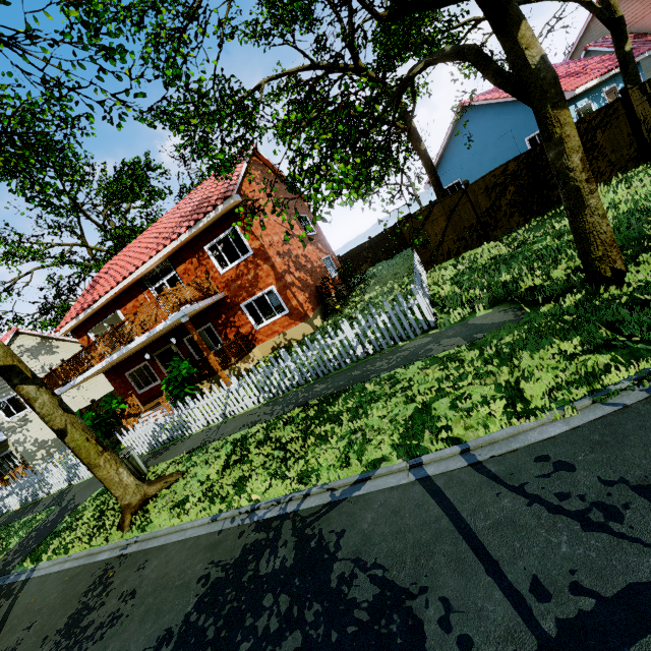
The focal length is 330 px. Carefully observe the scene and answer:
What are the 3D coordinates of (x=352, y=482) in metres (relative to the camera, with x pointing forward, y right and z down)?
(4.57, 0.38, 2.21)

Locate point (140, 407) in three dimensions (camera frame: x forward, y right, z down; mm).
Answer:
(16312, -9252, 4104)

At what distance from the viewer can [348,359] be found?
8727 millimetres

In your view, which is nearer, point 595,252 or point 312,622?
point 312,622

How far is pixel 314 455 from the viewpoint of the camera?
18.8 feet

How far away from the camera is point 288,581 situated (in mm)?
3645

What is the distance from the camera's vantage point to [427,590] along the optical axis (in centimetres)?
279

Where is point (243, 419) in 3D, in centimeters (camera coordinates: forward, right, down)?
(943, -237, 273)

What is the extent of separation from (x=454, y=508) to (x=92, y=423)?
17183 millimetres

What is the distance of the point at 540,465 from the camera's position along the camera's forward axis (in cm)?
330

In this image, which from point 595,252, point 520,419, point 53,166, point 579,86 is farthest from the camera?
point 579,86

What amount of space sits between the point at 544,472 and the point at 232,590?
3814mm

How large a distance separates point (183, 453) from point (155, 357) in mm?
9638

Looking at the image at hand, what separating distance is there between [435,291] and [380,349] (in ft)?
9.92

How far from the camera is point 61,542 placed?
27.2 feet

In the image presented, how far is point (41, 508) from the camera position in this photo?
515 inches

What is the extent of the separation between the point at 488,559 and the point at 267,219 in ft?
50.4

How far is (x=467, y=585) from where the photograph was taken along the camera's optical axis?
2.66 m

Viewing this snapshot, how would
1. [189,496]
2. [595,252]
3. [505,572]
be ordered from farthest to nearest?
[189,496]
[595,252]
[505,572]

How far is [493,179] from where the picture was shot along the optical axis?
12.6 m

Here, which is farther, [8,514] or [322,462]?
[8,514]

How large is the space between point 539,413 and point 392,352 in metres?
4.16

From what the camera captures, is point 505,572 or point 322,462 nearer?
point 505,572
